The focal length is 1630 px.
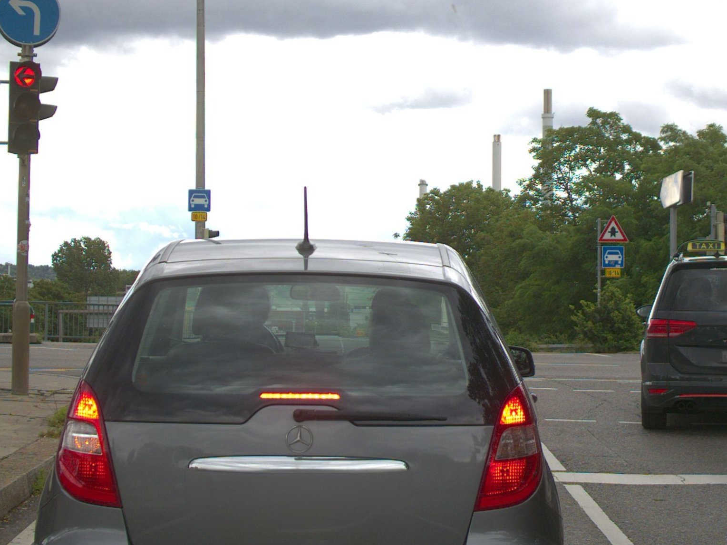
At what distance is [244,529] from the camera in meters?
5.20

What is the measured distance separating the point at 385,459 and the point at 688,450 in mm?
8831

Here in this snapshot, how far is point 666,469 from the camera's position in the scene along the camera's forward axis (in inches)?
474

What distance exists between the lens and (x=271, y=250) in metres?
5.75

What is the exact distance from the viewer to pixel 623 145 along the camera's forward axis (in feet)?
240

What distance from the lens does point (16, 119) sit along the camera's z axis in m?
15.7

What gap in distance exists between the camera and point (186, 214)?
143ft

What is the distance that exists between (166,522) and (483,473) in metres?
1.00

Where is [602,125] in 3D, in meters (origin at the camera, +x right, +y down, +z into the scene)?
(10.77, -6.58, 73.28)

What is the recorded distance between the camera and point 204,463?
5.08m

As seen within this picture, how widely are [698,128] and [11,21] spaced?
4837cm

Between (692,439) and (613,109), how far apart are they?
61.1m

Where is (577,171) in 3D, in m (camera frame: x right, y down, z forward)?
(10.01, -4.70, 76.06)

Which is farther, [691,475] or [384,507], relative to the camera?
[691,475]

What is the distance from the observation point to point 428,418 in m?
5.23

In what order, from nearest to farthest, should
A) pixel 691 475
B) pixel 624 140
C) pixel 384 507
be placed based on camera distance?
pixel 384 507 < pixel 691 475 < pixel 624 140

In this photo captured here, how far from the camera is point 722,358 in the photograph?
13523mm

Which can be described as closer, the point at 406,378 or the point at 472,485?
the point at 472,485

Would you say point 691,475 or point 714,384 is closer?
point 691,475

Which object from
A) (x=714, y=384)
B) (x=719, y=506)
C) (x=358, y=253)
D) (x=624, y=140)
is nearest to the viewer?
(x=358, y=253)

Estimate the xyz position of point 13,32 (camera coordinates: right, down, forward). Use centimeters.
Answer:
(-328, -224, 1534)

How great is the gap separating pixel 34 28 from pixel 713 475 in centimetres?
769

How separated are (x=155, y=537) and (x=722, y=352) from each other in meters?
9.30
